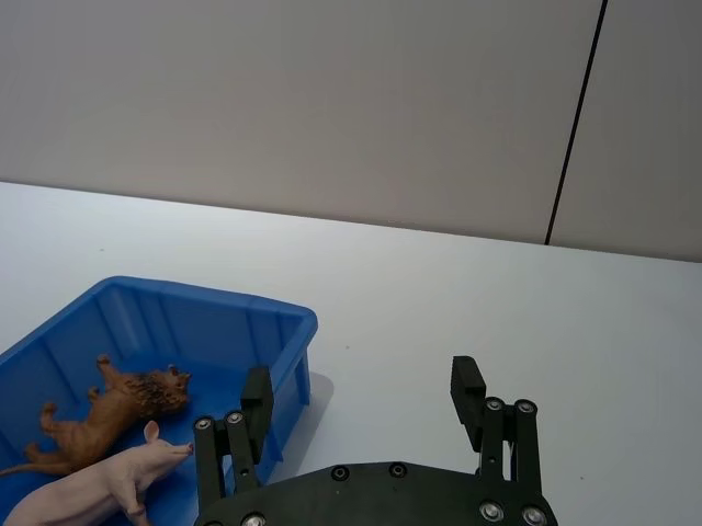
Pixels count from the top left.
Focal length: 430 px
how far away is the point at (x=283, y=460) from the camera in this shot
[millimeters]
Approximately 284 mm.
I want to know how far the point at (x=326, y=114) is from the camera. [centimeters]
Approximately 49.7 cm.
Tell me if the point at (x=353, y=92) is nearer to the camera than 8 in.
No.
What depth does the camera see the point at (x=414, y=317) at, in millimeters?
Approximately 402 mm.
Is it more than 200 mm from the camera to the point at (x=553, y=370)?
Yes.
